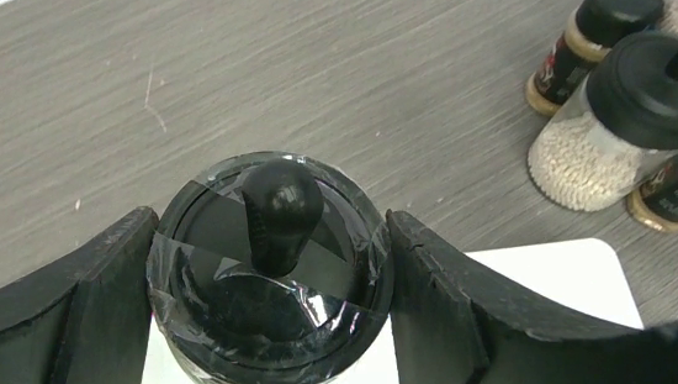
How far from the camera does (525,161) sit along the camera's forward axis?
387 millimetres

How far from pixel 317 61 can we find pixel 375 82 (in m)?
0.048

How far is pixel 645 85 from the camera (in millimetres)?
283

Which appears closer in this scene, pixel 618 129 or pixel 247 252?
pixel 247 252

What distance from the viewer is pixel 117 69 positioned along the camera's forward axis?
1.293ft

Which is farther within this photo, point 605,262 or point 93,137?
point 93,137

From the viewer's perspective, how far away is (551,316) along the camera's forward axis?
3.12 inches

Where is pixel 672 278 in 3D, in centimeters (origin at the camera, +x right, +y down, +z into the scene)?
(20.7, 5.3, 36.0)

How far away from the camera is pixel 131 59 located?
0.399 meters

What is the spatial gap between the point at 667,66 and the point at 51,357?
0.308 metres

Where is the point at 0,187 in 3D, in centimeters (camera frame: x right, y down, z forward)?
(-23.8, -0.3, 34.9)

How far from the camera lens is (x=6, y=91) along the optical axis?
1.246 ft

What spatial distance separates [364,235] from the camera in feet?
0.451

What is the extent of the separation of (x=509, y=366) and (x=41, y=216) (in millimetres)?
353

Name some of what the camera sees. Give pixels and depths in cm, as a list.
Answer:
- black knobbed lid [274,206]: 9.8 cm

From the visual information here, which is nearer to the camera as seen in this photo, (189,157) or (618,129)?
(618,129)

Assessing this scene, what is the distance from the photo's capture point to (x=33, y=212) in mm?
343

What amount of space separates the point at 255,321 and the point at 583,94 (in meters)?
0.260
